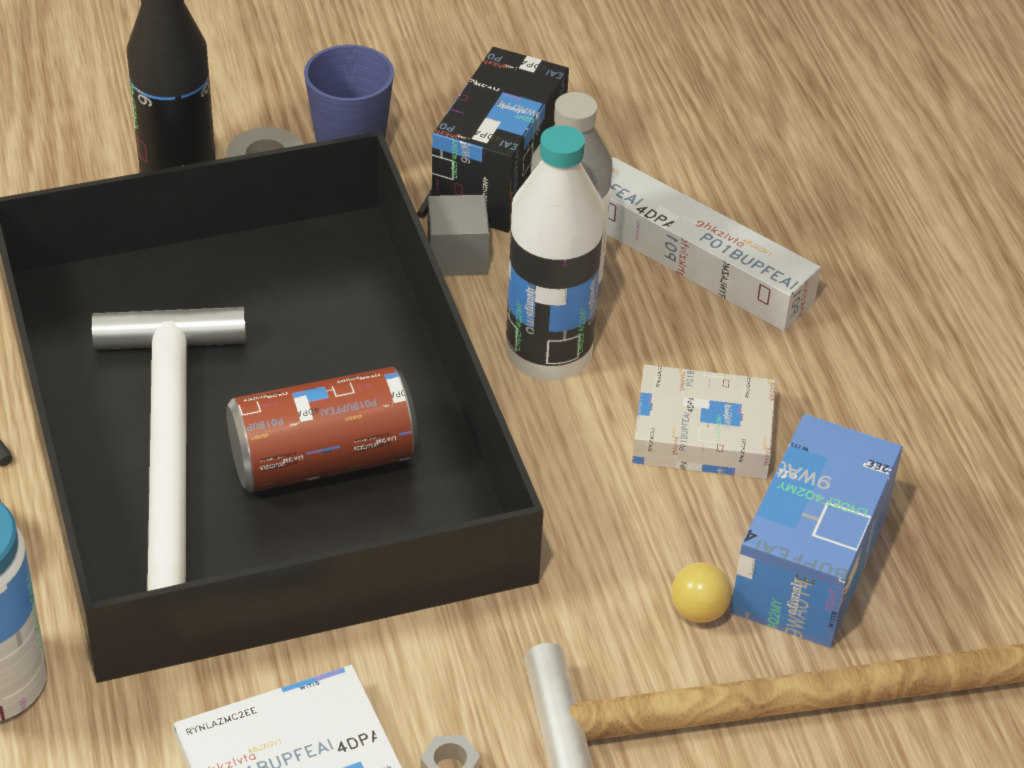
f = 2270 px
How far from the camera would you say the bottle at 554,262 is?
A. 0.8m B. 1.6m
B
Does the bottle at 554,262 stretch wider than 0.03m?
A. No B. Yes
B
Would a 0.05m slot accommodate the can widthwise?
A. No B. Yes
A
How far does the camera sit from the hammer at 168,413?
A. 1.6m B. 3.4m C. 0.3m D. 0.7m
A
